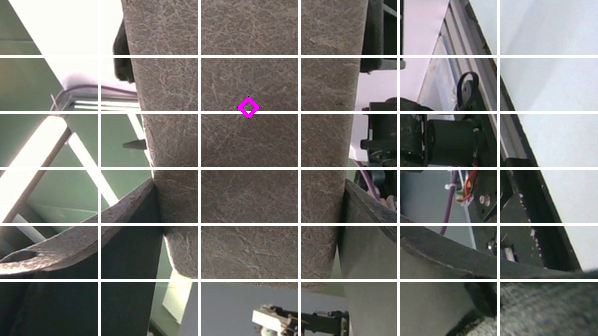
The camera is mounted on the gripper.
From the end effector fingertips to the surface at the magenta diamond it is 50 mm.
